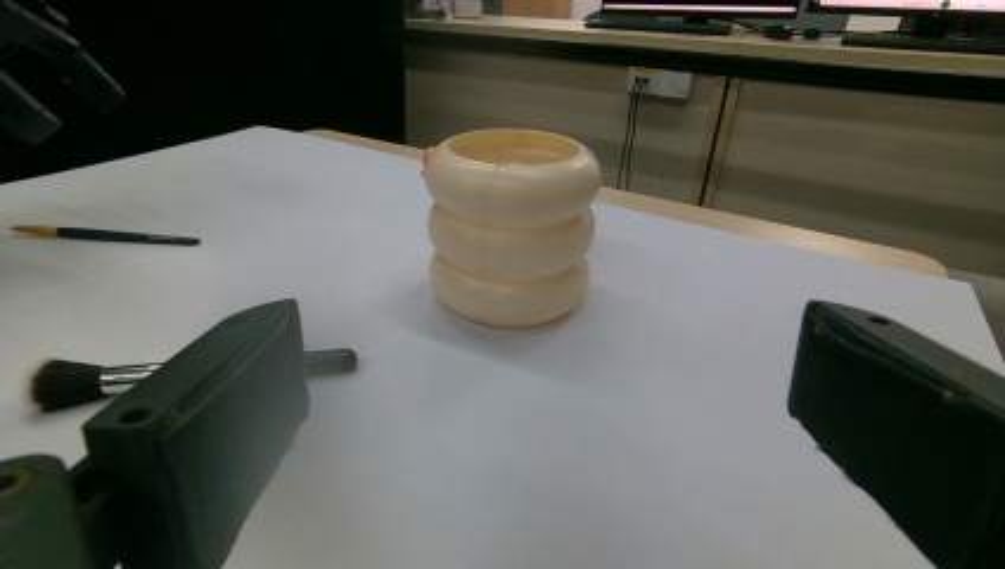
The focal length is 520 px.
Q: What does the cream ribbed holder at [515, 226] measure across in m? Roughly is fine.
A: 0.10 m
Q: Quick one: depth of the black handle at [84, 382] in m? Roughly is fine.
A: 0.24 m
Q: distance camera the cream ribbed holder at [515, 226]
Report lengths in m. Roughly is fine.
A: 0.27 m
